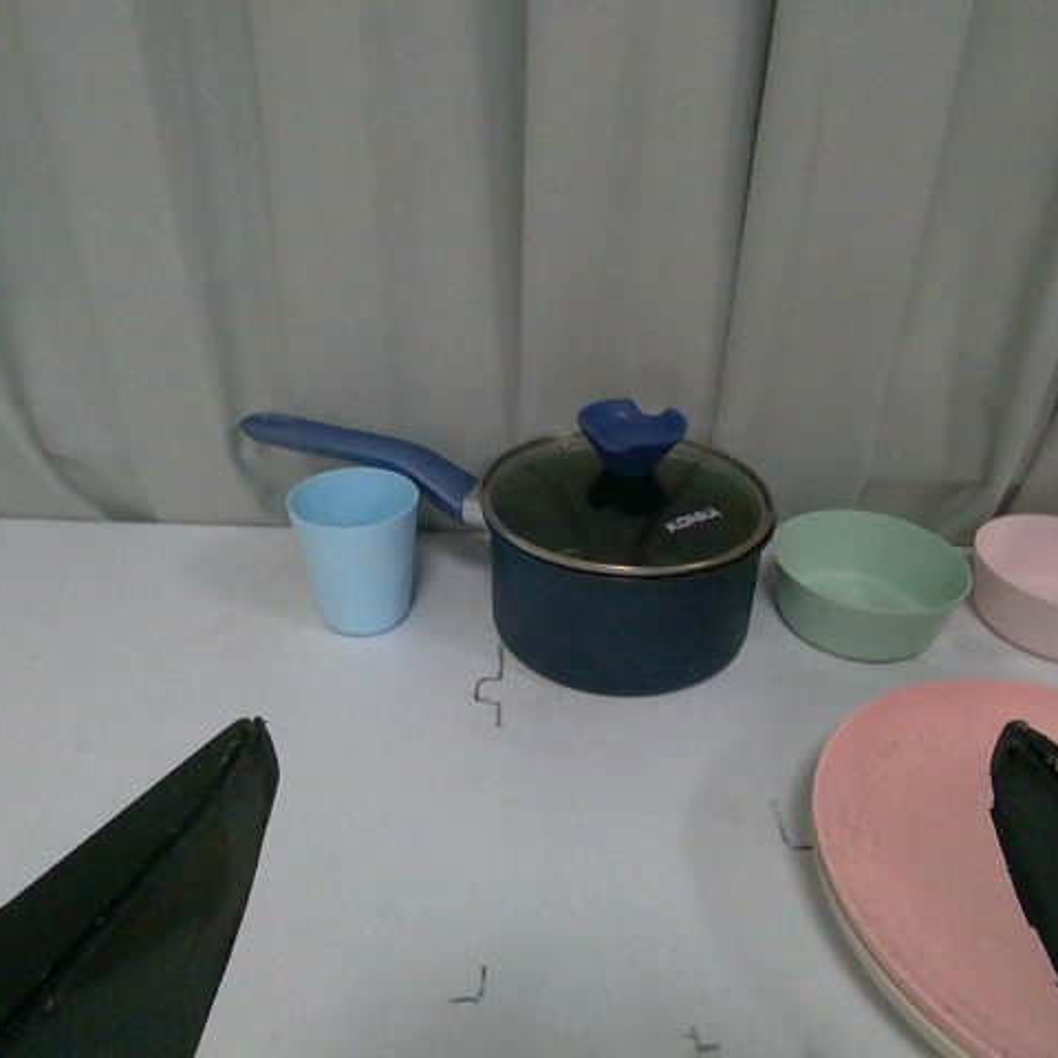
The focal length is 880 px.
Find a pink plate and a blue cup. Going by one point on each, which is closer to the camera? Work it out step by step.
Pink plate: pixel (929, 957), depth ≈ 34.7 cm
Blue cup: pixel (366, 589), depth ≈ 51.9 cm
Compare the depths: 34.7 < 51.9
Answer: pink plate
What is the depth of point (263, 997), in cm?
33.8
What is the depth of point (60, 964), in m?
0.065
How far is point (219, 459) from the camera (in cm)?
59.8
